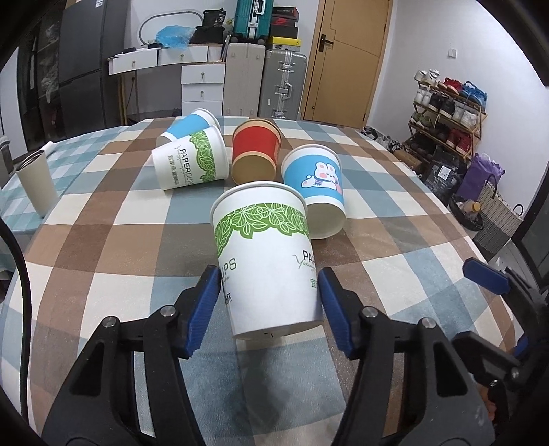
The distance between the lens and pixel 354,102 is 2662 millimeters.
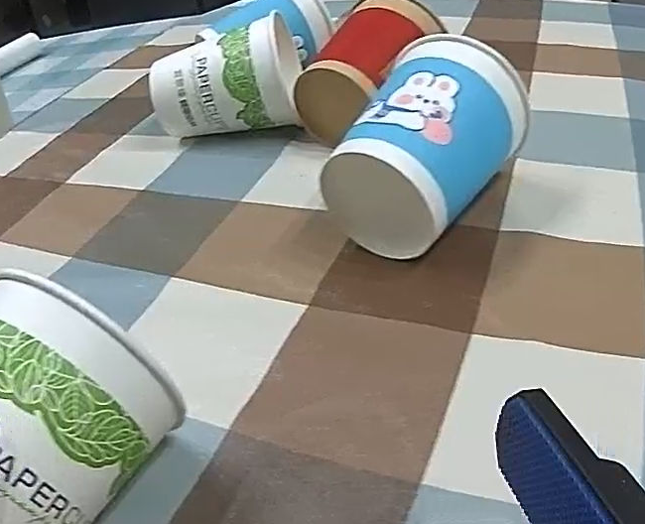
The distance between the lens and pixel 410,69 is 266 millimeters.
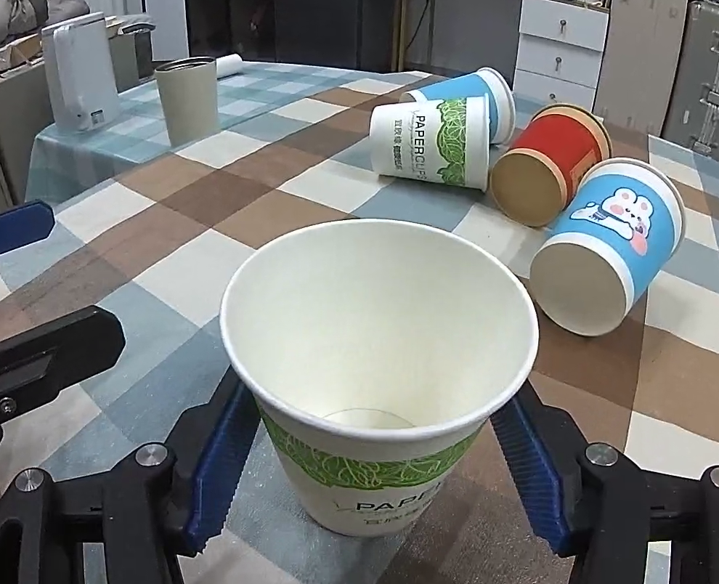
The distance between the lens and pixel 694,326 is 219 millimeters.
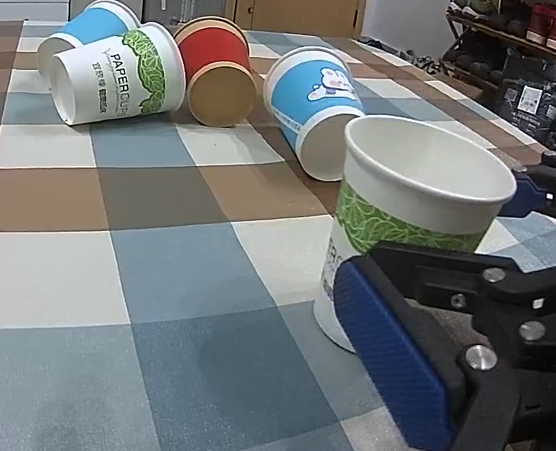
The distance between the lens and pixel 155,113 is 353 millimeters.
